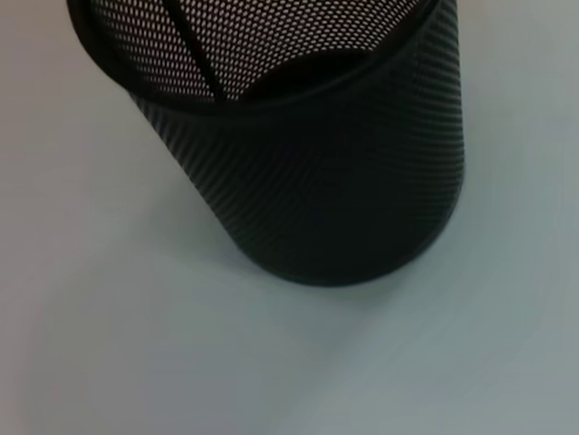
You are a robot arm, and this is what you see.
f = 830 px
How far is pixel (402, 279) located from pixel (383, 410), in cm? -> approximately 3.9 centimeters
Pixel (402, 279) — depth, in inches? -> approximately 9.7 inches
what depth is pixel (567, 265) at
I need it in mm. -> approximately 238 millimeters
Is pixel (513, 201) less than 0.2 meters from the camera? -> no
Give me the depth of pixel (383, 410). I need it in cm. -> approximately 23.3 centimeters
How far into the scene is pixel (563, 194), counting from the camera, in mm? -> approximately 246 millimeters
